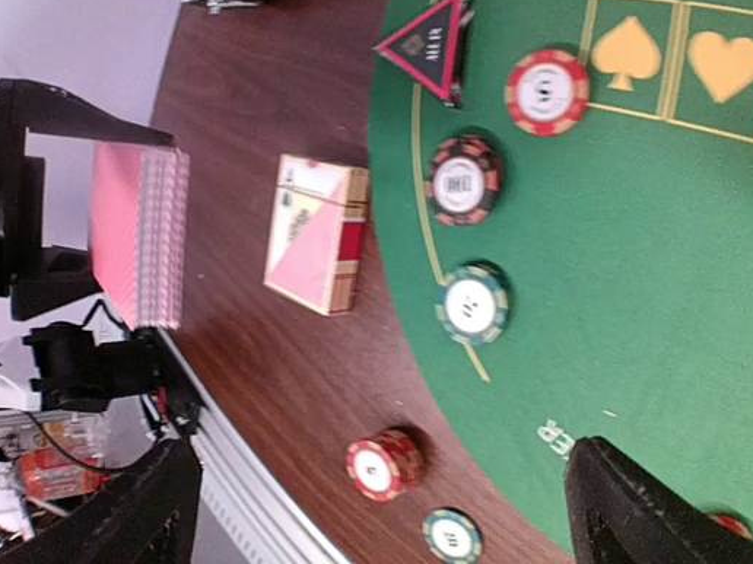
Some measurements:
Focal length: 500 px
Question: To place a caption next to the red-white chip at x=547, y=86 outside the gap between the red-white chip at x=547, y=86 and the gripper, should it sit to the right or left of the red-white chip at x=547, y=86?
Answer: right

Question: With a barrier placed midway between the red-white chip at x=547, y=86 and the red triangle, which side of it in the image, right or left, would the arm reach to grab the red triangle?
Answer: left

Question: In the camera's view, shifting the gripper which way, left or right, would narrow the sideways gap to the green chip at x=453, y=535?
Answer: right

